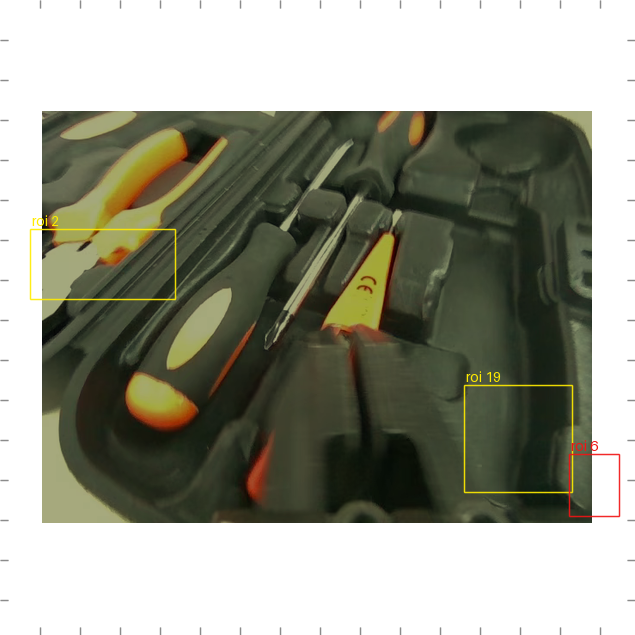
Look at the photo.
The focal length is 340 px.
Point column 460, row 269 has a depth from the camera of 137 millimetres.
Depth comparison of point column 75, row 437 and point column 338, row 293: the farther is point column 338, row 293.
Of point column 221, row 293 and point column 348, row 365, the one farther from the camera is point column 221, row 293.
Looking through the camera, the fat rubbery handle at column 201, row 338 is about 97 millimetres away.
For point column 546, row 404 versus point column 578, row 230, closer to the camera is point column 546, row 404.
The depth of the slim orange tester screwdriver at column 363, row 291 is 109 millimetres.
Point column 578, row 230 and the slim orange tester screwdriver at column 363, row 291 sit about 89 millimetres from each other.
